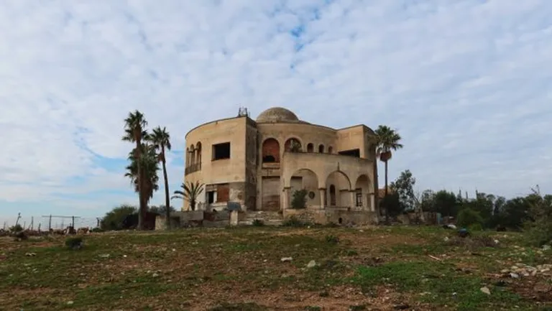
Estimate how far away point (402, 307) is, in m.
9.711
